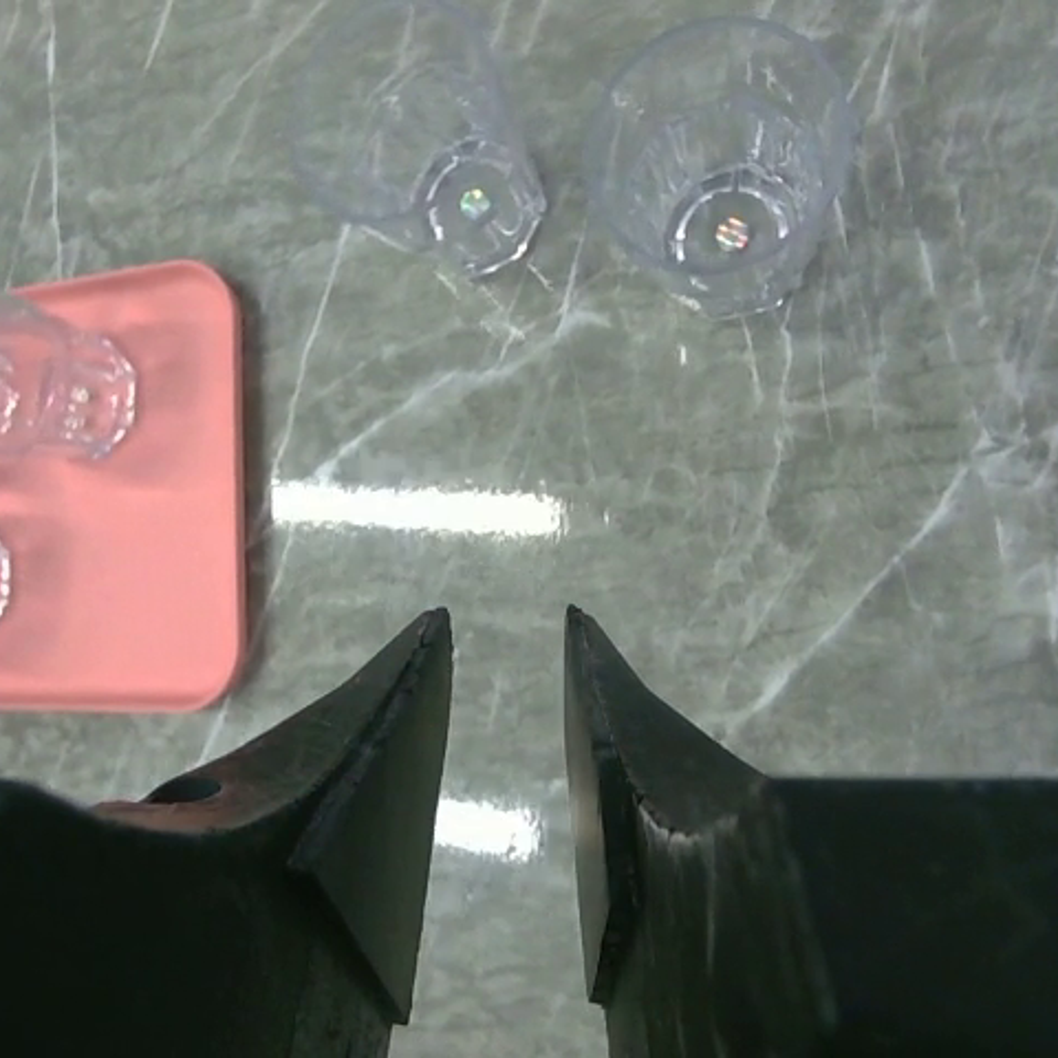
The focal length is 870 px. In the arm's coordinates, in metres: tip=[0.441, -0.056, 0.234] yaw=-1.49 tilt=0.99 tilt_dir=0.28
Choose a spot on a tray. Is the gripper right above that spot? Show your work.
Tray: at (124, 622)
Where the gripper would land: (684, 610)
Gap right in the picture ≈ -0.281 m
Gap up in the picture ≈ -0.009 m
Picture right, in the arm's axes = (cos(yaw), sin(yaw)) = (cos(-1.49), sin(-1.49)) = (0.081, -0.997)
Picture up, in the arm's axes = (-sin(yaw), cos(yaw)) = (0.997, 0.081)
Move = gap right × picture right + gap up × picture up = -0.281 × (0.081, -0.997) + (-0.009) × (0.997, 0.081) = (-0.032, 0.279) m
Target = tip + move = (0.441, -0.056) + (-0.032, 0.279) = (0.409, 0.223) m
Length of the move = √((-0.032)² + 0.279²) = 0.281 m
Lined up (within 0.02 m)? 0.281 ≥ 0.02, so no
